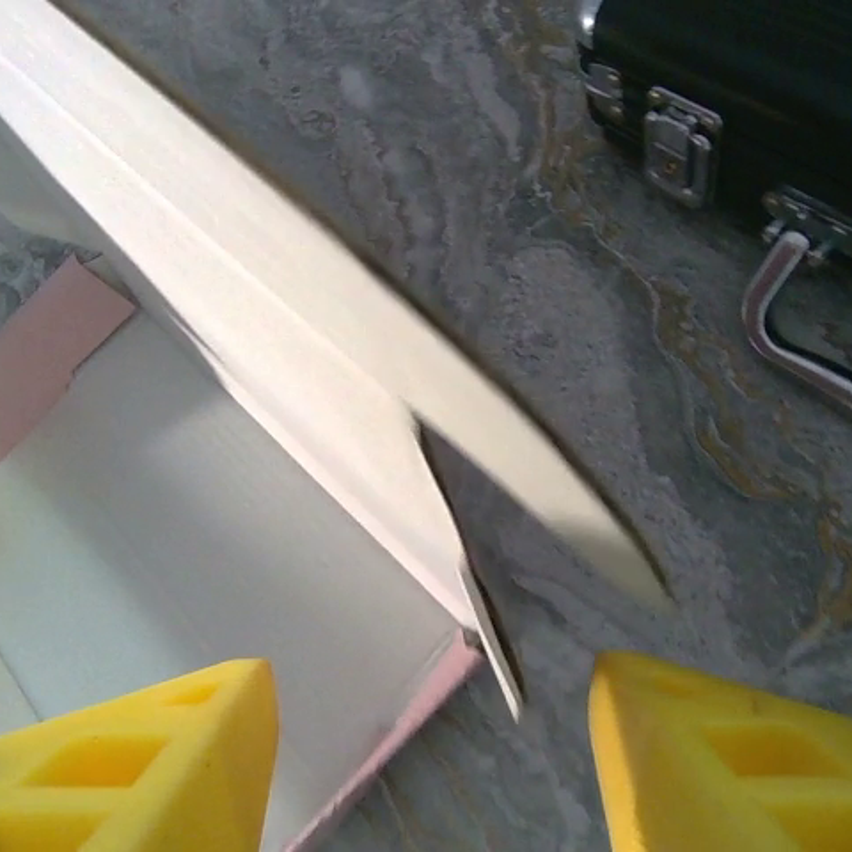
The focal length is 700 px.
How much should the claw move across and up or down to aim at the metal latch seen at (682,132)?
7.8 cm to the right, then 6.4 cm up
Forward gap along the tool axis between gripper tips and the metal latch seen at (682,132)?
approx. 16.0 cm
Check whether the metal handle seen at (836,382) sits less than 20 cm away from the jaw tips.
yes
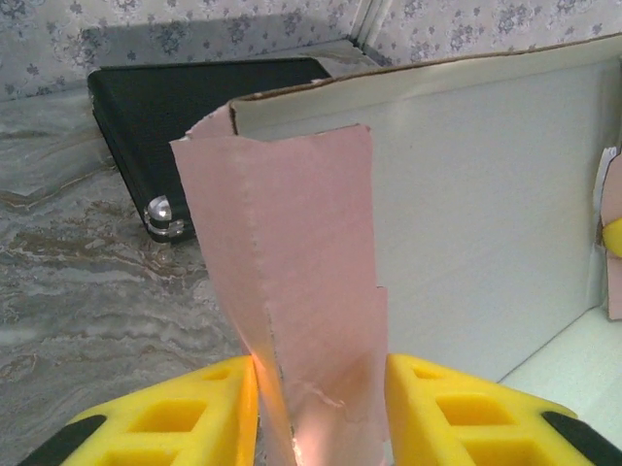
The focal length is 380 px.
How much should the claw move across and up or down to aim at the black case seen at (146,106)?
17.4 cm to the left, then 2.4 cm up
Forward gap along the tool axis between gripper tips and the black case seen at (146,106)?
approx. 32.5 cm
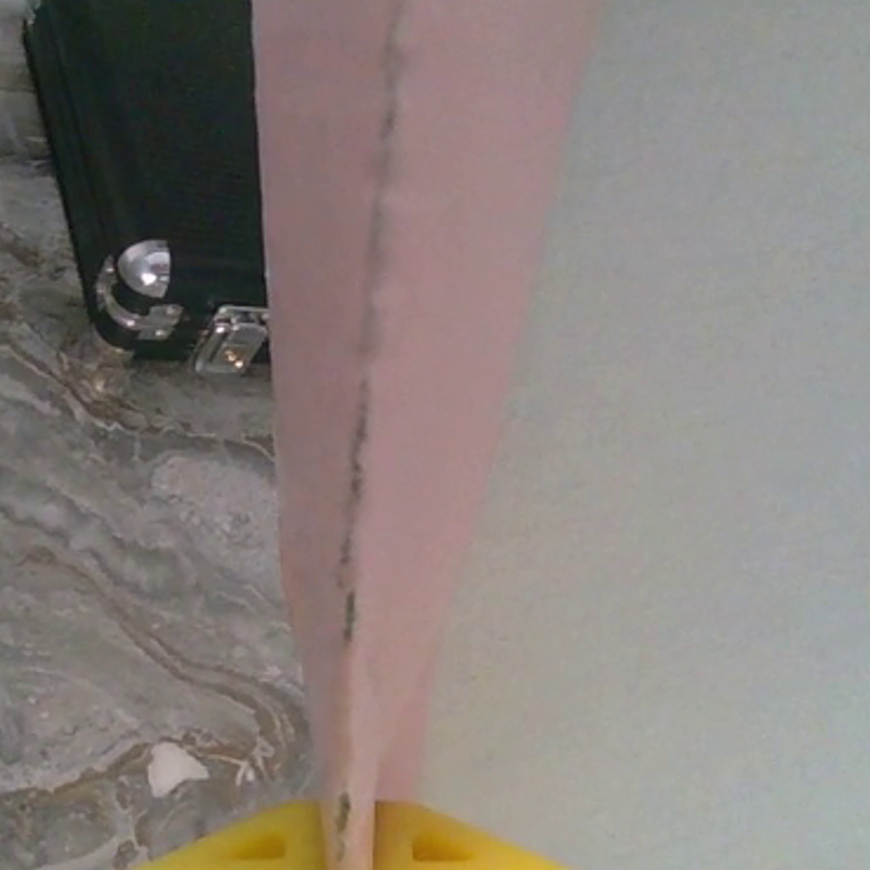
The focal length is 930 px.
How much should the claw move across and up or down to aim at the black case seen at (137,41)?
9.1 cm to the left, then 8.5 cm up
Forward gap along the tool axis between gripper tips and the black case seen at (137,41)?
approx. 38.6 cm
